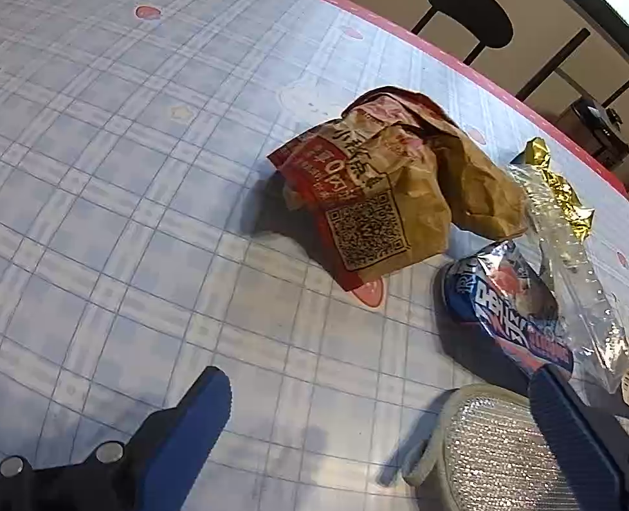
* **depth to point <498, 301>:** 23 cm
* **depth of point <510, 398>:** 21 cm
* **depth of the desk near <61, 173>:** 19 cm
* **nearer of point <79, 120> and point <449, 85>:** Point <79, 120>
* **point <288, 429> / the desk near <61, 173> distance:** 18 cm
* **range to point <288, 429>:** 17 cm
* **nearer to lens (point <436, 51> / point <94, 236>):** Point <94, 236>
